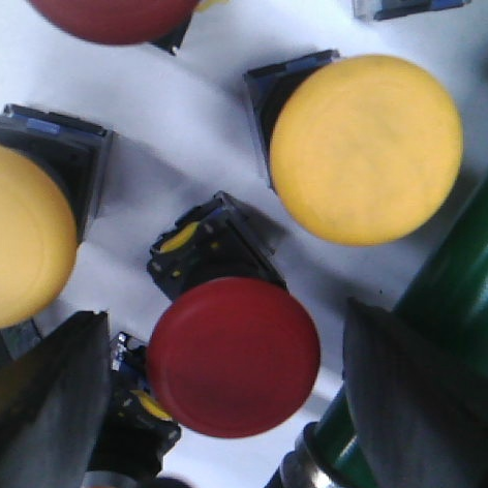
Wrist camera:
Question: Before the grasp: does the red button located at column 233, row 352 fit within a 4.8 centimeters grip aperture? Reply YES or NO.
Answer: YES

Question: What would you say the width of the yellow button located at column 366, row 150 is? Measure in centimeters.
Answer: 3.8 centimeters

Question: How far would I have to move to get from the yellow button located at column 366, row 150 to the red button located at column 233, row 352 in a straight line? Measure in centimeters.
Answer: 5.0 centimeters

